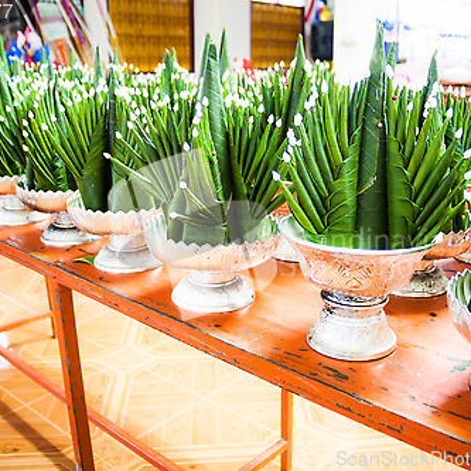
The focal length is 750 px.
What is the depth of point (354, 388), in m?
0.768
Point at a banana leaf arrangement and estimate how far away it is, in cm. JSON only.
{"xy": [372, 161], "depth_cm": 78.7}
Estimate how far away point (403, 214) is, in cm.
78.6
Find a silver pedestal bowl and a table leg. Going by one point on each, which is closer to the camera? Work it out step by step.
Silver pedestal bowl: at (352, 293), depth ≈ 79.0 cm
Table leg: at (286, 429), depth ≈ 134.4 cm
Comparison: 79.0 < 134.4
Closer to the camera: silver pedestal bowl
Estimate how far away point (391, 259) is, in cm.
76.4
